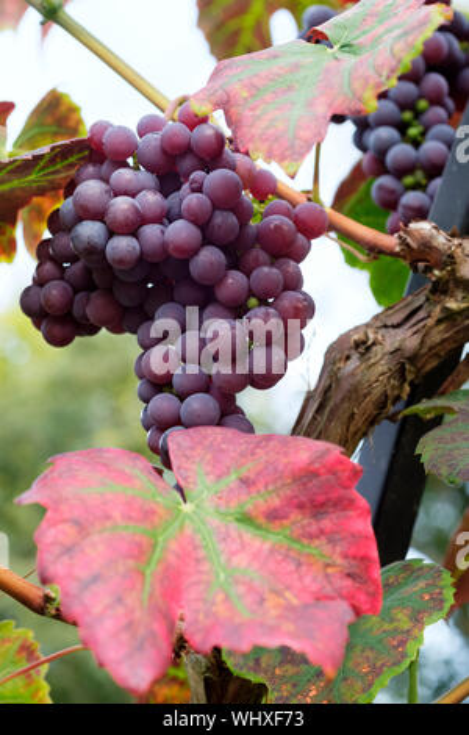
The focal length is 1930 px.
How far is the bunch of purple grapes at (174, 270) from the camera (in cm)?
76.6
